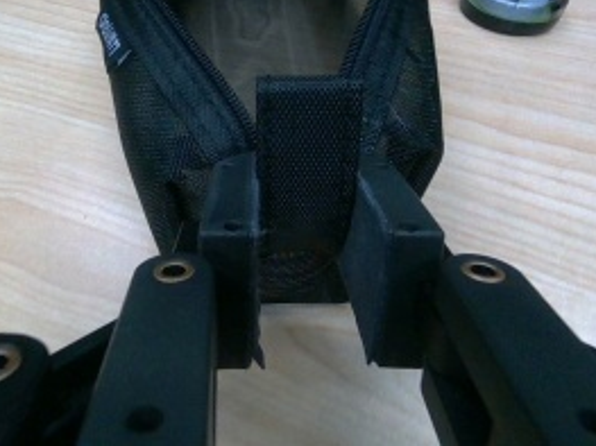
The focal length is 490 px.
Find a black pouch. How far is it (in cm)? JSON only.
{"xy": [270, 62], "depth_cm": 22.1}
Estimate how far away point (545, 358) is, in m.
0.054
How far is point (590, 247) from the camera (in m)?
0.163
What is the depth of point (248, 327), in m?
0.077
